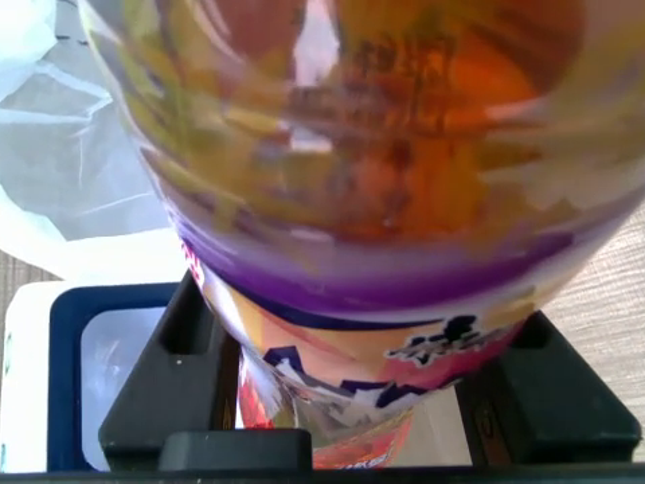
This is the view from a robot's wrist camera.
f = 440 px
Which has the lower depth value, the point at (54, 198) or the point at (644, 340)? The point at (54, 198)
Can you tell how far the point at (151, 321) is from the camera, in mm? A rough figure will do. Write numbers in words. One hundred eighty-eight millimetres
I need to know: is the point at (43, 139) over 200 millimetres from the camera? Yes
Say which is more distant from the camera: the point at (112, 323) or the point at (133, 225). The point at (133, 225)
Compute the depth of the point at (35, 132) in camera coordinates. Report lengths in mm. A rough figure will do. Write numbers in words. Two hundred thirty-seven millimetres
